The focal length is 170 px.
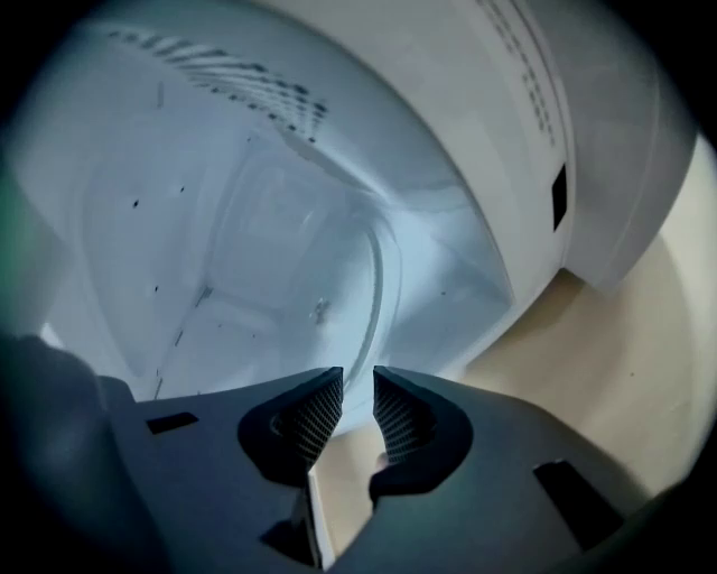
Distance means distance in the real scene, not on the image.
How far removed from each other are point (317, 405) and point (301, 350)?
168 mm

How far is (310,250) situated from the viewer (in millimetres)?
287

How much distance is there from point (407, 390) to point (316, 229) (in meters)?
0.259

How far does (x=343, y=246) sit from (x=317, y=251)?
0.063 metres

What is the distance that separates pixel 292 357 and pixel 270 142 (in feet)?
1.012

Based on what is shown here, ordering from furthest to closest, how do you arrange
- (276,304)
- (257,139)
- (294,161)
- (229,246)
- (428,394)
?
(276,304) → (229,246) → (294,161) → (257,139) → (428,394)

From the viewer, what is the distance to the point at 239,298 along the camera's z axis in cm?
29.0

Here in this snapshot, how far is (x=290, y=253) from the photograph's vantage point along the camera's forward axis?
280 millimetres

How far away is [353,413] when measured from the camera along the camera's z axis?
0.415 feet

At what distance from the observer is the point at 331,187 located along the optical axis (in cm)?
23.4

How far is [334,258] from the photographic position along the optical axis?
0.771ft

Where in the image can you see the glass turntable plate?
(304, 259)

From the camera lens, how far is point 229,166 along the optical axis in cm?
15.2

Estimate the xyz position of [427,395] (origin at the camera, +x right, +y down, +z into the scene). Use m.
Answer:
(0.032, 0.050, 0.065)

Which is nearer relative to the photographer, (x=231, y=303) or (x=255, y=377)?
(x=255, y=377)

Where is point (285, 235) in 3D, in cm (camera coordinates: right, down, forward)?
(-11.6, -8.0, 26.0)

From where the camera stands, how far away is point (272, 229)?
9.75 inches

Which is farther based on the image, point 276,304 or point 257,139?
point 276,304
